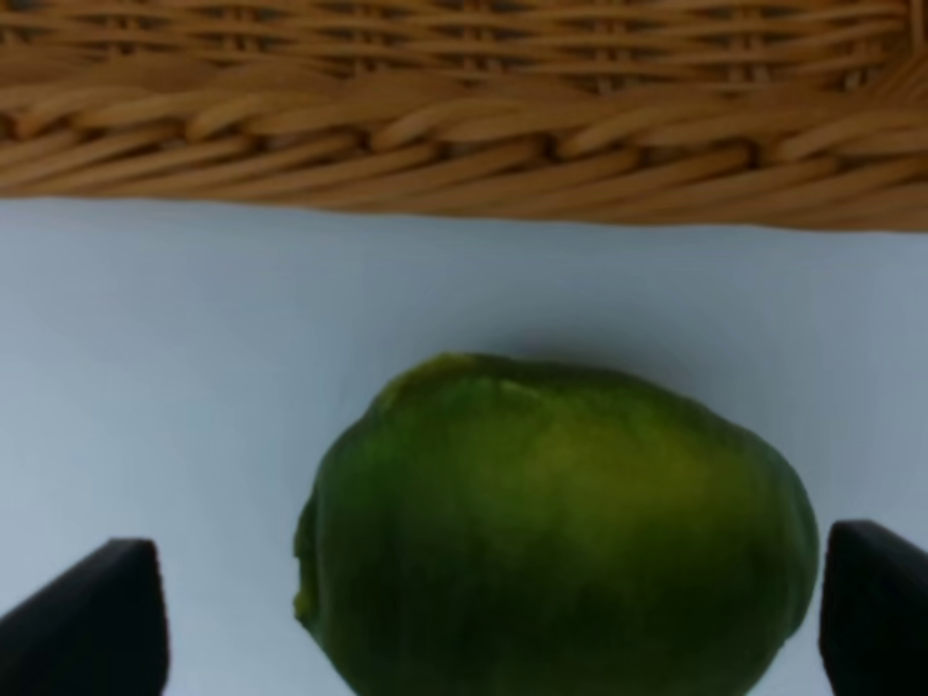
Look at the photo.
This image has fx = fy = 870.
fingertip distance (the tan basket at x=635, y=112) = 7.1 centimeters
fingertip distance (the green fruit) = 1.2 centimeters
